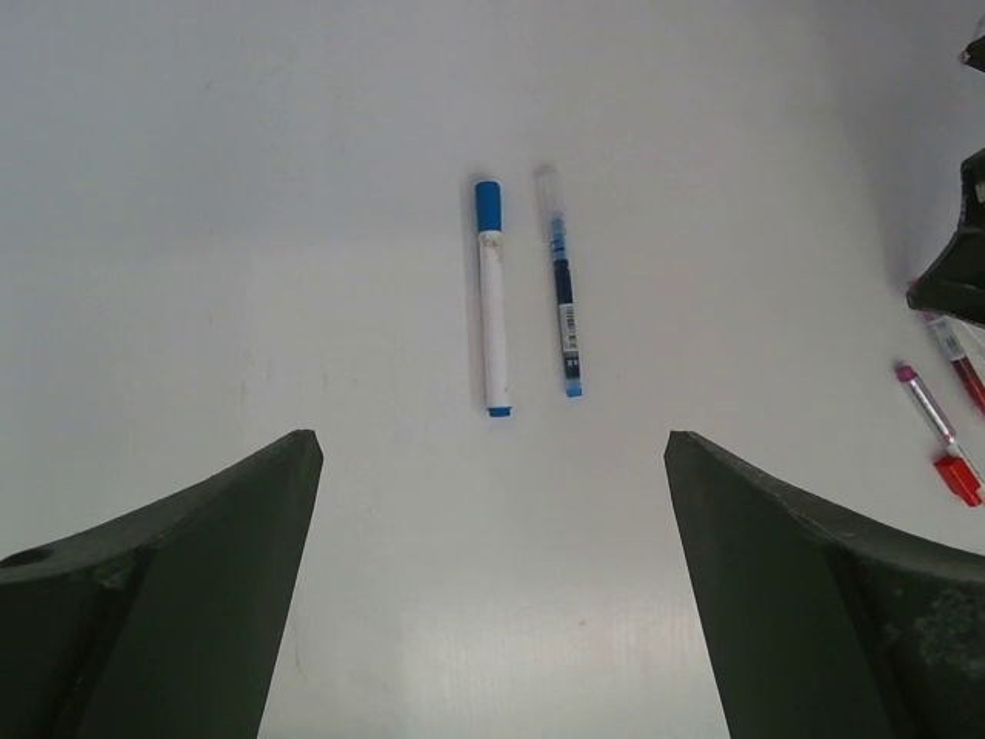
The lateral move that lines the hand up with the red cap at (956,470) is 30.6 centimetres right.
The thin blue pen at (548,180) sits 27.5 centimetres from the gripper's fingertips.
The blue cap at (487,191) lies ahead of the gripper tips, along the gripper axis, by 23.8 centimetres.
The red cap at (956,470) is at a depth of 39.1 centimetres.
